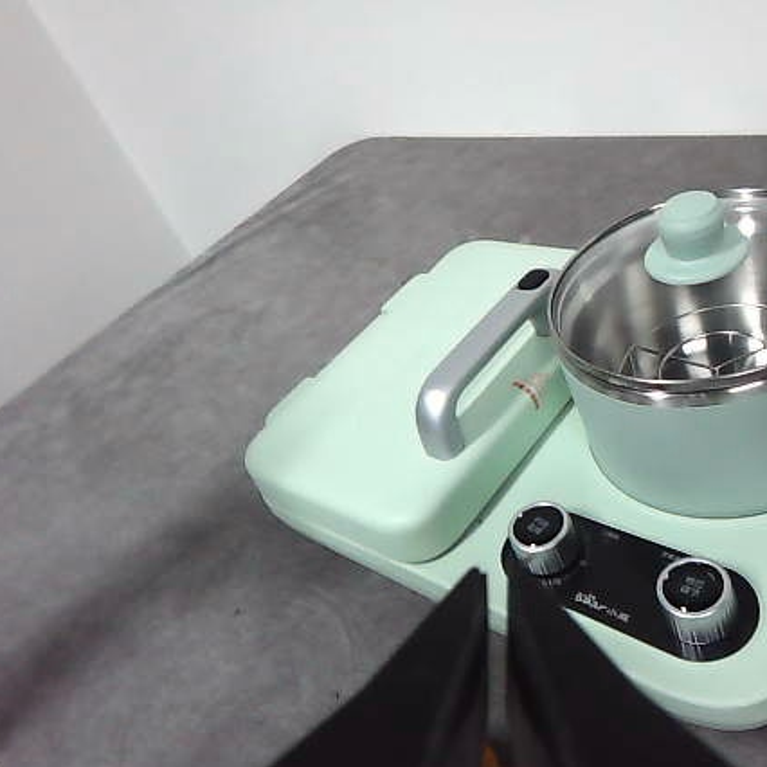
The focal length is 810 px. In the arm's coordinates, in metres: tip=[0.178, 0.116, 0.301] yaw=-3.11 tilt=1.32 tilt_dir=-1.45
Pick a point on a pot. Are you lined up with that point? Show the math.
Pot: pixel (722, 429)
Spot straight below the gripper: below the picture
Offset right in the picture: about 0.054 m
Offset up in the picture: about 0.203 m
Picture right, in the arm's axes = (cos(yaw), sin(yaw)) = (cos(-3.11), sin(-3.11)) = (-1.000, -0.032)
Picture up, in the arm's axes = (-sin(yaw), cos(yaw)) = (0.032, -1.000)
Move = offset right * picture right + offset up * picture up = 0.054 * (-1.000, -0.032) + 0.203 * (0.032, -1.000) = (-0.048, -0.205) m
Goal = tip + move = (0.178, 0.116) + (-0.048, -0.205) = (0.130, -0.089) m
Length of the move = sqrt((-0.048)^2 + (-0.205)^2) = 0.211 m
Lined up (within 0.02 m)? 0.211 >= 0.02, so no
